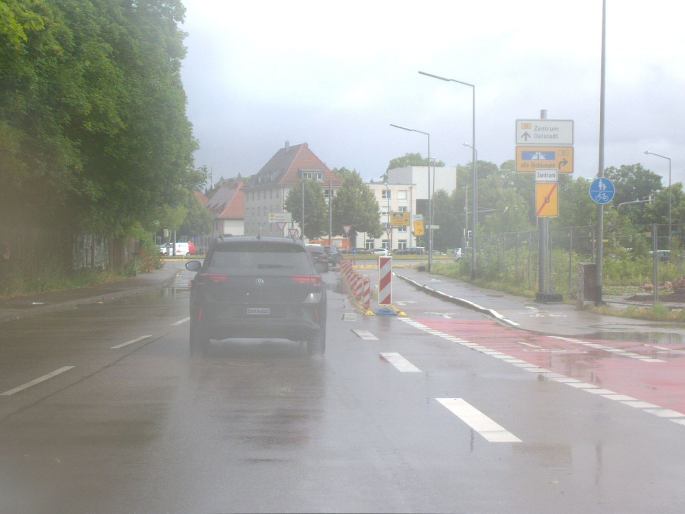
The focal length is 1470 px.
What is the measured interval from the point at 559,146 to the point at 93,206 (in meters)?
15.5

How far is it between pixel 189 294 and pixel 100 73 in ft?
80.9

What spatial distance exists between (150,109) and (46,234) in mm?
5356

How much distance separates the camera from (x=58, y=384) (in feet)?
49.6

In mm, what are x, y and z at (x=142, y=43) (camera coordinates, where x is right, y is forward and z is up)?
(-6488, 47609, 6887)

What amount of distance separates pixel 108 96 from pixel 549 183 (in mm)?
12474

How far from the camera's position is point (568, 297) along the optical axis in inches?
1546

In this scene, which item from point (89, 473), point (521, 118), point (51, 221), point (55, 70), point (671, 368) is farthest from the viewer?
point (51, 221)

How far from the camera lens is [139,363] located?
17.3 metres

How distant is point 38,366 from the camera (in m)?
17.1

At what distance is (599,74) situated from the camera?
3944cm

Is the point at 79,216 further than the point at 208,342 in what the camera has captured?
Yes

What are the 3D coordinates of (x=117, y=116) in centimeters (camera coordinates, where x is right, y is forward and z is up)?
(-651, 4249, 406)

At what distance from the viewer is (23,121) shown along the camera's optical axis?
104ft

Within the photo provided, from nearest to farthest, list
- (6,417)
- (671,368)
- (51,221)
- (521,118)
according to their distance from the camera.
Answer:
(6,417)
(671,368)
(521,118)
(51,221)

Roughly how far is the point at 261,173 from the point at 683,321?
14671 mm

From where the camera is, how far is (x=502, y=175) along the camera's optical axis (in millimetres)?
40254

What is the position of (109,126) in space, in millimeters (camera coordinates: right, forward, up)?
(-6630, 41690, 3699)

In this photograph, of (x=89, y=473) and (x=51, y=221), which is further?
(x=51, y=221)

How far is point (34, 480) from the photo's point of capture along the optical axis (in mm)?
9011

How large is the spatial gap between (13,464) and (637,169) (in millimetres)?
32061

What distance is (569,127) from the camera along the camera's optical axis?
40.0 meters

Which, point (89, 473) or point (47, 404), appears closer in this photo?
point (89, 473)
